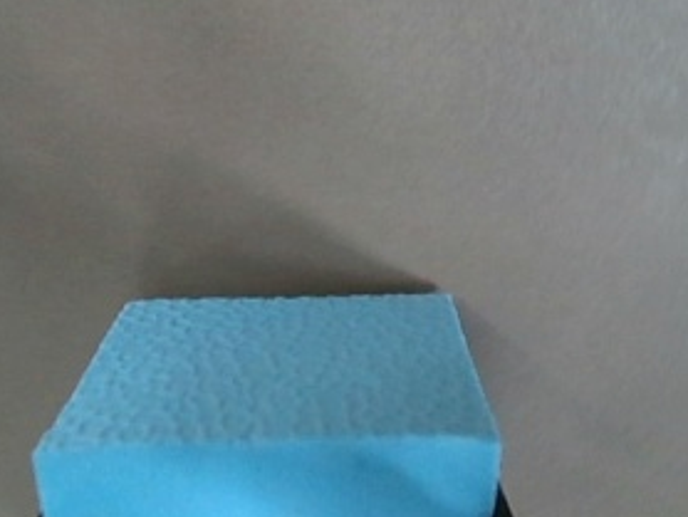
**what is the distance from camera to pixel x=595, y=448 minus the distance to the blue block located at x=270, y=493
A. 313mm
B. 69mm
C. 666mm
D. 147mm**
B.

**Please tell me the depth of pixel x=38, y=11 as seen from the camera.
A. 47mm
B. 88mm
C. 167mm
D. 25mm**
C.

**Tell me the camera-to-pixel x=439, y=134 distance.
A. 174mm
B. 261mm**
A.

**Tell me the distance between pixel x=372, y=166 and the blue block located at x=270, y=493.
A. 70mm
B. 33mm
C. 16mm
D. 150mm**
A.

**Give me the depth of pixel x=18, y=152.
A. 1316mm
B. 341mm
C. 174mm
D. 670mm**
C.

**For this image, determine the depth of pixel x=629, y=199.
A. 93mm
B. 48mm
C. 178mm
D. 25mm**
C.

